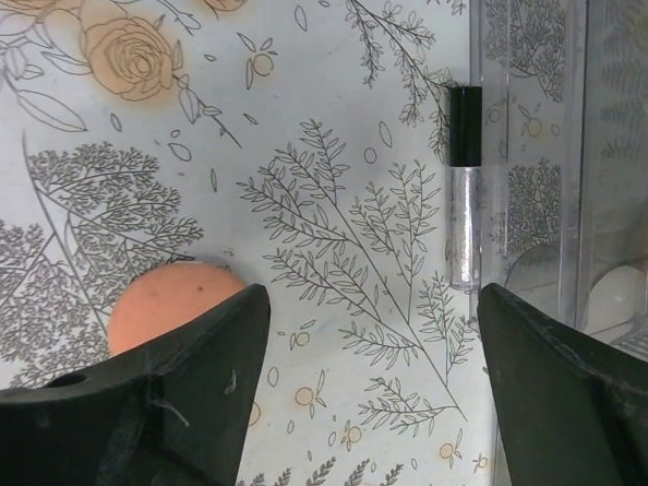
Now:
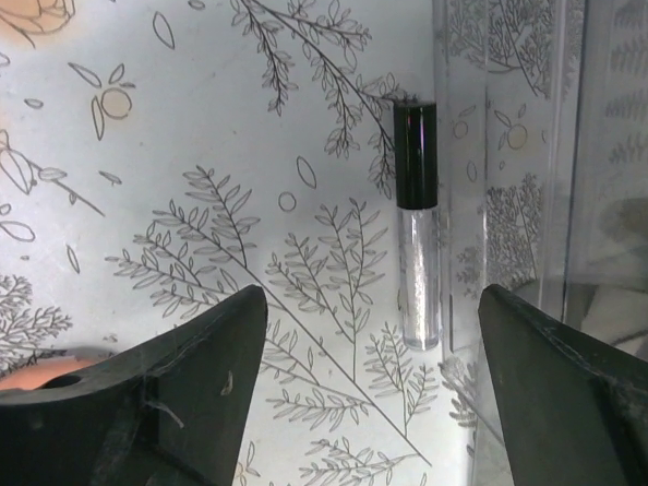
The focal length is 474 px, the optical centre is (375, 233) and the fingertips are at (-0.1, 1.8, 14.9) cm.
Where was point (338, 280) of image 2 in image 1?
[402, 227]
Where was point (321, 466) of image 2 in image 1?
[376, 406]
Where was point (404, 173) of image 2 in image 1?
[457, 138]
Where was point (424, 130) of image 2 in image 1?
[473, 106]
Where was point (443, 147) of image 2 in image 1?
[483, 126]
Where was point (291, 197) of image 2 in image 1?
[373, 152]
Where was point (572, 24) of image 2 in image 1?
[576, 47]
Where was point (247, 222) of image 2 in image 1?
[340, 168]
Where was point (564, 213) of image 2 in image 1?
[575, 194]
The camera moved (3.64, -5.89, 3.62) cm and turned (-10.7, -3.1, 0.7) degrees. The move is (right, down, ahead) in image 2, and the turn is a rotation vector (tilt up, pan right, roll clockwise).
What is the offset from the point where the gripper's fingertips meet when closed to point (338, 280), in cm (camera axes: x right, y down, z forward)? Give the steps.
In image 1: (402, 227)
Lens distortion: small
Without the rotation = (402, 227) rotated by (10.7, 3.1, -0.7) degrees = (428, 136)
Parallax in y = 136 - 280 = -144 px
Pixels from centre = 136 - 233 = -97 px
Depth = (focal length * move down - pixels from centre * move ahead) / parallax = (474 * (-5.89) - (-97) * 3.62) / (-144) = (-2791.86 - (-351.14)) / (-144) = -2440.72 / (-144) = 16.9 cm
Right of the camera = (x - centre x) * depth / focal length = (338 - 375) * 16.9 / 474 = -1.3 cm
Down from the camera = (y - centre y) * depth / focal length = (280 - 233) * 16.9 / 474 = 1.7 cm
From the fingertips = (right, down, depth) - fingertips = (-1.3, 1.7, 16.9) - (-0.1, 1.8, 14.9) = (-1.2, -0.1, 2.0) cm
Is that point where the fingertips would close? maybe
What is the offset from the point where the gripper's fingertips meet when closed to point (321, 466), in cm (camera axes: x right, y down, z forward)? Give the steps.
In image 1: (376, 406)
Lens distortion: small
Without the rotation = (376, 406) rotated by (10.7, 3.1, -0.7) degrees = (403, 311)
Parallax in y = 311 - 466 = -155 px
Pixels from centre = 311 - 233 = 78 px
Depth = (focal length * move down - pixels from centre * move ahead) / parallax = (474 * (-5.89) - 78 * 3.62) / (-155) = (-2791.86 - 282.36) / (-155) = -3074.22 / (-155) = 19.8 cm
Right of the camera = (x - centre x) * depth / focal length = (321 - 375) * 19.8 / 474 = -2.3 cm
Down from the camera = (y - centre y) * depth / focal length = (466 - 233) * 19.8 / 474 = 9.7 cm
From the fingertips = (right, down, depth) - fingertips = (-2.3, 9.7, 19.8) - (-0.1, 1.8, 14.9) = (-2.2, 7.9, 4.9) cm
Is that point where the fingertips would close? no
